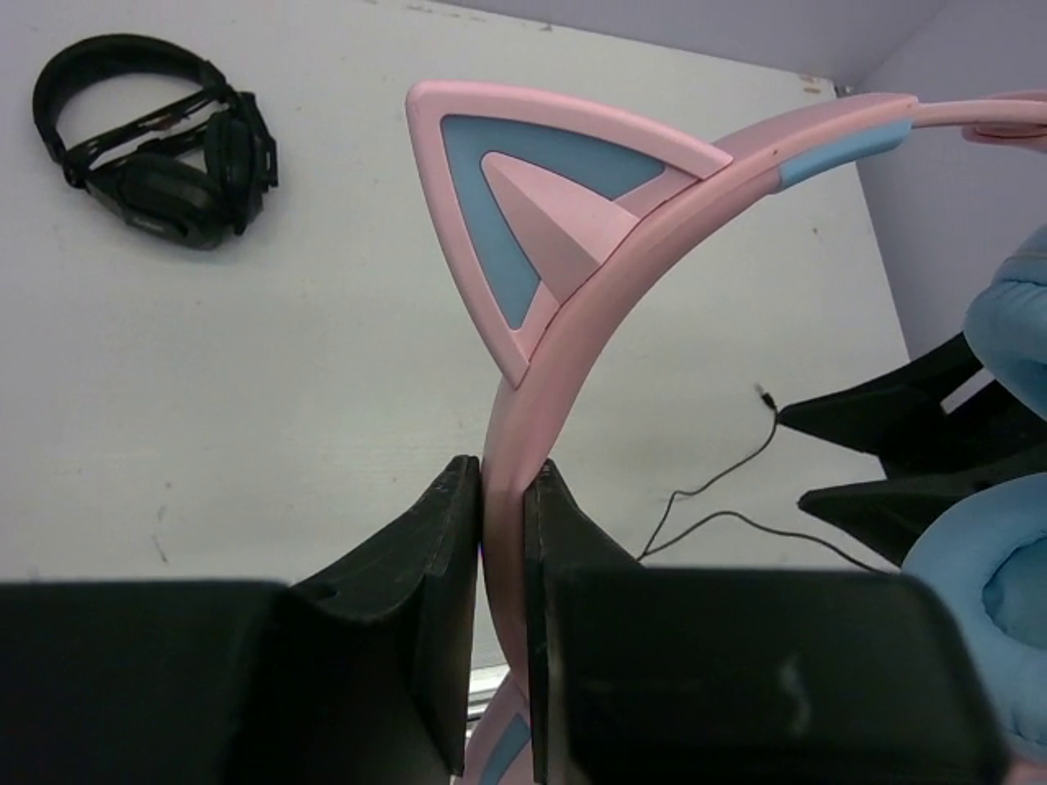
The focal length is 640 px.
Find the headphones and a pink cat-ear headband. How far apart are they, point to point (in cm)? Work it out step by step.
Headphones: at (180, 203), depth ≈ 48.9 cm
Pink cat-ear headband: at (565, 200), depth ≈ 10.3 cm
Difference in the image plane ≈ 29.9 cm
Depth difference = 48.9 - 10.3 = 38.6 cm
Total distance = sqrt(difference in the image plane^2 + depth difference^2) = sqrt(29.9^2 + 38.6^2) = 48.8 cm
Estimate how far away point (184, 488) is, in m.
0.49
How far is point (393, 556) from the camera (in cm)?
8.8
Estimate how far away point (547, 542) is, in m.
0.09
